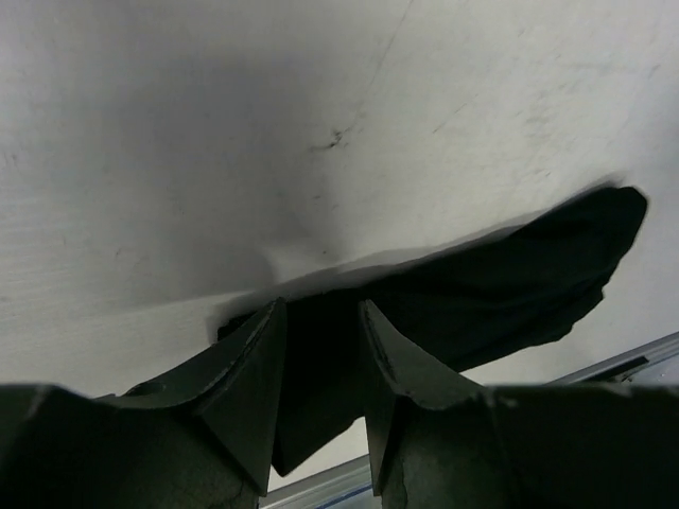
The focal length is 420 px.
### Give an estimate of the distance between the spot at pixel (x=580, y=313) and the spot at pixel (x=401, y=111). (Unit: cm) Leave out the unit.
20.2

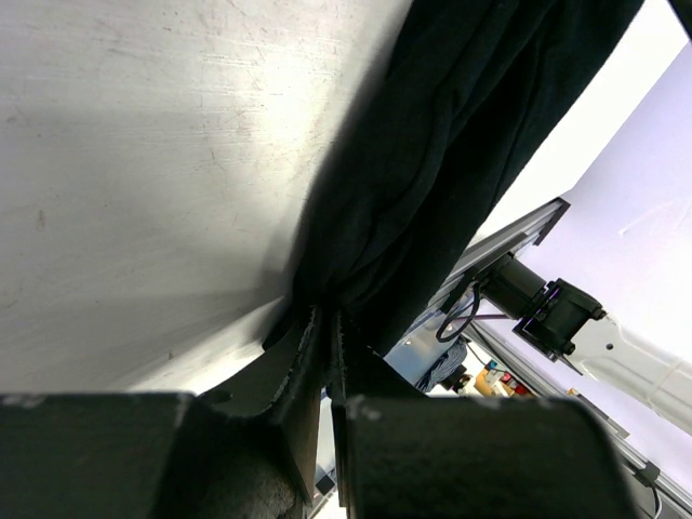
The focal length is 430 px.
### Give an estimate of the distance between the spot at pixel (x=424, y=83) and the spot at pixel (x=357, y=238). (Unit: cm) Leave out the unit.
5.1

